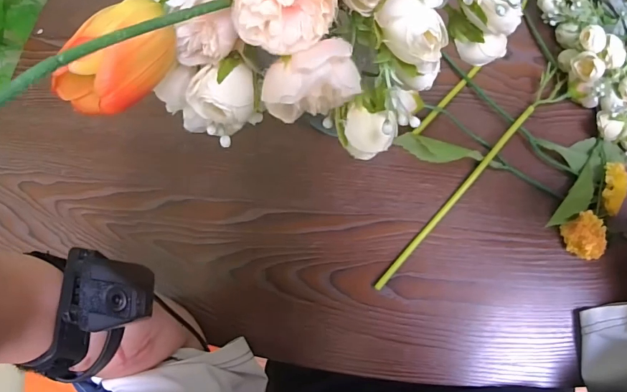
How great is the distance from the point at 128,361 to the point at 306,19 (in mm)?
227

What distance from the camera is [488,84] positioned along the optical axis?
373mm

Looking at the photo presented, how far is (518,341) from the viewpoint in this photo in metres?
0.316

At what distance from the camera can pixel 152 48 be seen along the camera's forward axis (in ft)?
0.439

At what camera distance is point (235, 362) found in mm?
319

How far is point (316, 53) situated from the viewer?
135mm

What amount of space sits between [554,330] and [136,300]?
1.026 ft

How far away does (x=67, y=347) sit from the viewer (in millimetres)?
182

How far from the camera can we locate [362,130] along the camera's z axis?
6.71 inches

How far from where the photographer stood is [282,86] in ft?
0.455

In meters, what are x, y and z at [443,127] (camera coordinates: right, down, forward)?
(0.112, -0.058, 0.366)

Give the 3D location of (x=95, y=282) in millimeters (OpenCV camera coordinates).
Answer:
(-93, 39, 170)

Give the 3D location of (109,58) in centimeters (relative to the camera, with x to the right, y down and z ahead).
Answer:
(-6.4, -4.1, 12.2)

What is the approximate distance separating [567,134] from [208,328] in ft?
1.187

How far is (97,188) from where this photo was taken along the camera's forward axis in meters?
0.423
